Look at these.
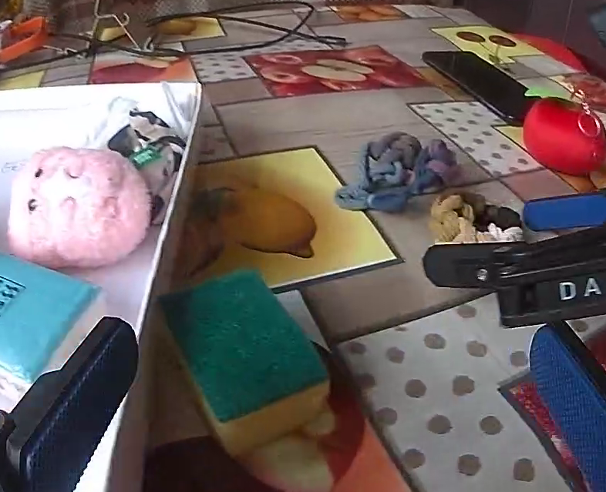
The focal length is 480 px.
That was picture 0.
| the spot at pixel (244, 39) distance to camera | 508 millimeters |
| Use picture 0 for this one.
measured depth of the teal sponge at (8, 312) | 149 millimeters |
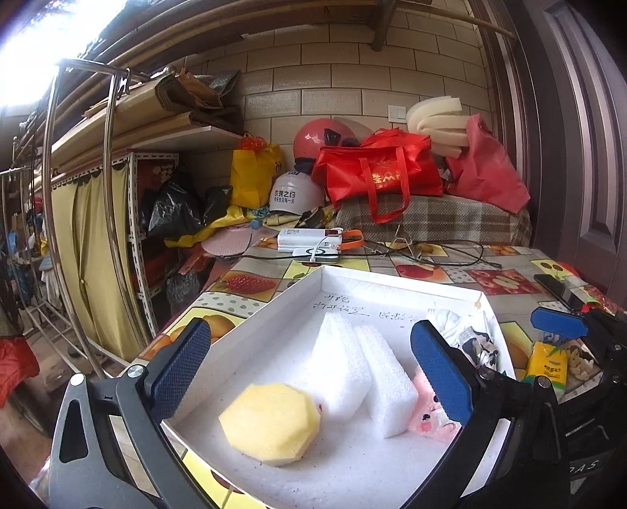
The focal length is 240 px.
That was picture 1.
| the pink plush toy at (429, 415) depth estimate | 131 millimeters |
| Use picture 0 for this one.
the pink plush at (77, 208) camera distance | 192 millimeters |
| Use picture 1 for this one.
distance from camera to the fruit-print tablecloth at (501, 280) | 375 millimeters |
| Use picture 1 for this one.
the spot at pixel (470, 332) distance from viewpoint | 188 millimeters |
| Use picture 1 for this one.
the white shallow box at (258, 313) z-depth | 237 millimeters |
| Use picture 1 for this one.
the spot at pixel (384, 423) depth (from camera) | 129 millimeters |
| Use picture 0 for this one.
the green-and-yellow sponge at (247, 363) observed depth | 148 millimeters |
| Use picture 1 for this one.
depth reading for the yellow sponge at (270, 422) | 126 millimeters |
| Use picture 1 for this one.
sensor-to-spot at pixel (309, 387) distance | 186 millimeters |
